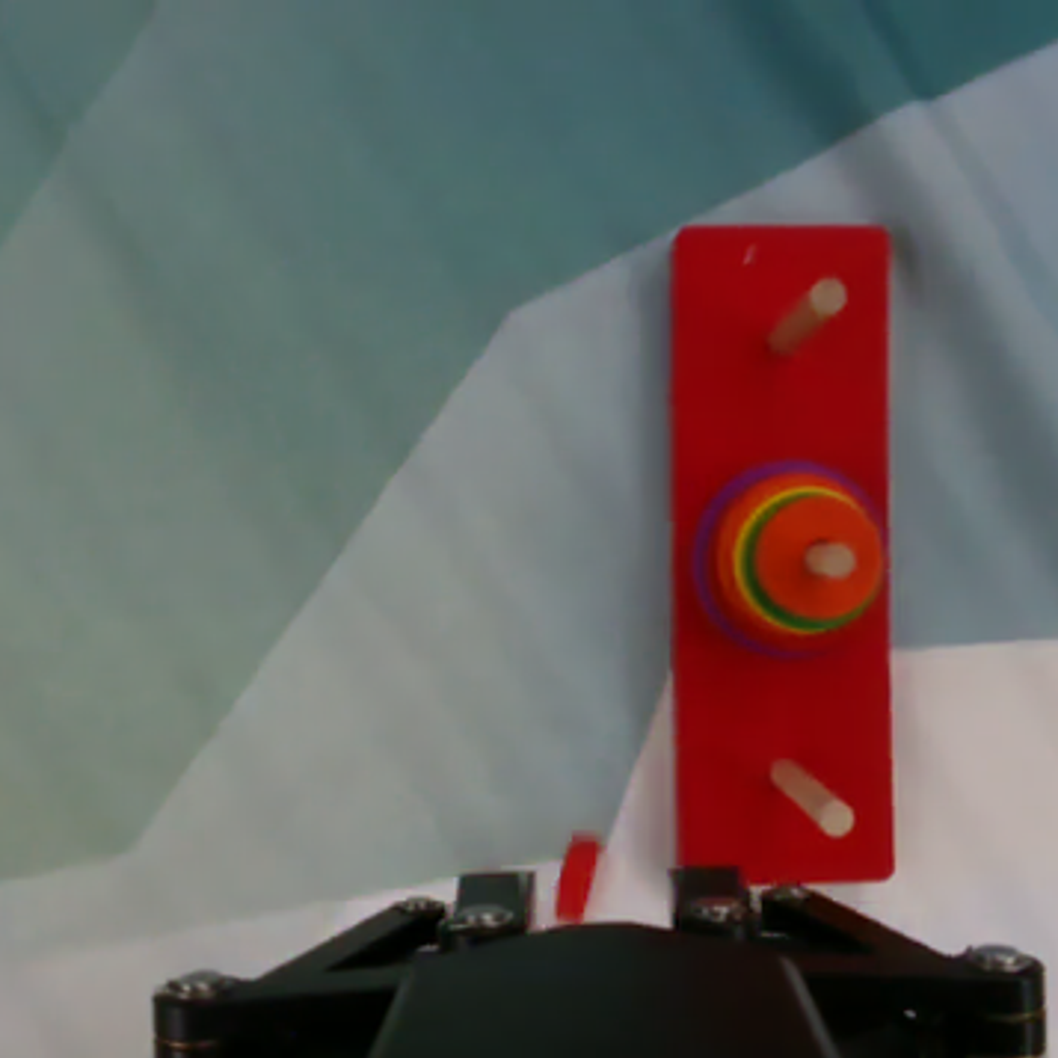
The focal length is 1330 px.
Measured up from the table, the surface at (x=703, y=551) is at 0.02 metres.
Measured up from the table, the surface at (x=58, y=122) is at 0.00 metres.
